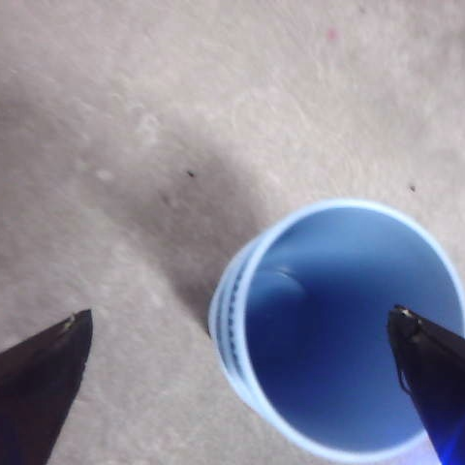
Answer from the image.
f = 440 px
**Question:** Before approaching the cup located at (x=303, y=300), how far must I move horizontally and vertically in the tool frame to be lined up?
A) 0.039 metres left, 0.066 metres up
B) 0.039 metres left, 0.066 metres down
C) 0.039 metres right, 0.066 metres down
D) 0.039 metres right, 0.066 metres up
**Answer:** C

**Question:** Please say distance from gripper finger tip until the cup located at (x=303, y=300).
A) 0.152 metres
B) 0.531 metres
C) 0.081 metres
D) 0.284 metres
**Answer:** A

